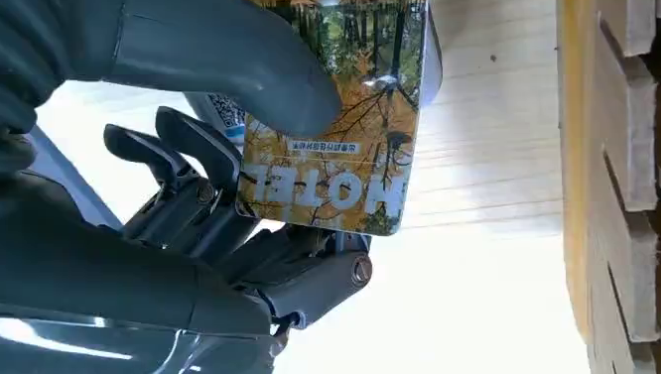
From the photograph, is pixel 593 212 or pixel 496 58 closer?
pixel 593 212

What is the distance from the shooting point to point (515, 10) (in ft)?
0.459

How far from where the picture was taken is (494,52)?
0.495ft

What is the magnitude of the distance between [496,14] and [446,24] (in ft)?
0.055

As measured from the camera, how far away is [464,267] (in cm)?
22.9

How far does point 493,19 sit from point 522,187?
78mm

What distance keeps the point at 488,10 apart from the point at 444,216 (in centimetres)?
10.0

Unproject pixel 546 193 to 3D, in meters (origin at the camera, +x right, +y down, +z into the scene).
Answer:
(0.095, 0.003, 0.188)

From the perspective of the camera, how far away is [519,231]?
0.205 meters

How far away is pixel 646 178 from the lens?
7.1 centimetres

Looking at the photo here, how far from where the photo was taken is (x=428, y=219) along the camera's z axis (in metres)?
0.211

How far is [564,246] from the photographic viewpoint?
0.201m

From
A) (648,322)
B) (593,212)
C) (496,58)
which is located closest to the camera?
(648,322)

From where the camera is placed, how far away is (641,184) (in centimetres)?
7.1

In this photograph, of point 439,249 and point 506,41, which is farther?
point 439,249

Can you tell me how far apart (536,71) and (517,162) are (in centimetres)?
4.1

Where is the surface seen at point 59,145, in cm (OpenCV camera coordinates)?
(-14.6, -2.2, 22.9)

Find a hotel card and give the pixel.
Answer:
(337, 91)
